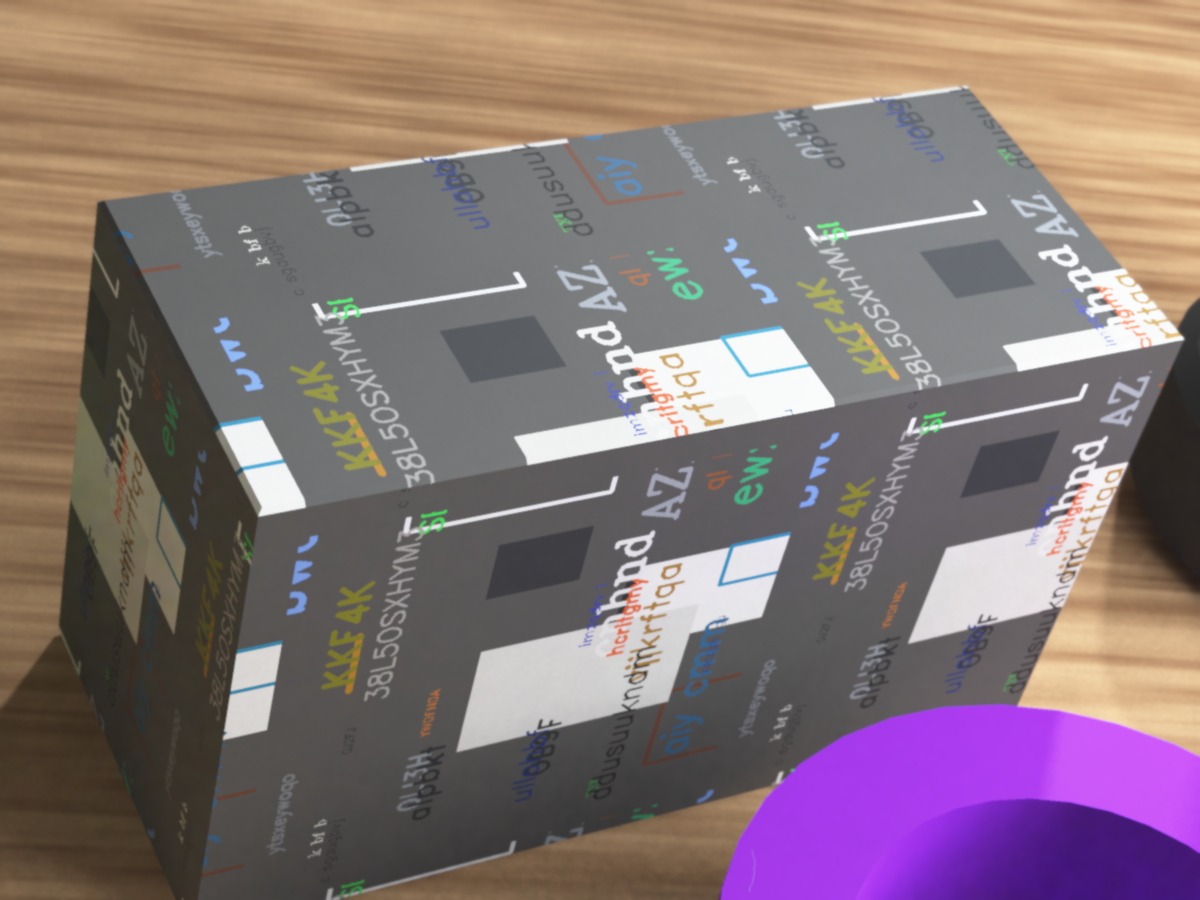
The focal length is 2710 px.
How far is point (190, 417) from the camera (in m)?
0.392
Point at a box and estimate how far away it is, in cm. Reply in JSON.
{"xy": [577, 477], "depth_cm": 39.8}
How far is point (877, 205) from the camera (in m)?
0.453
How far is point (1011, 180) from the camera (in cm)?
46.6
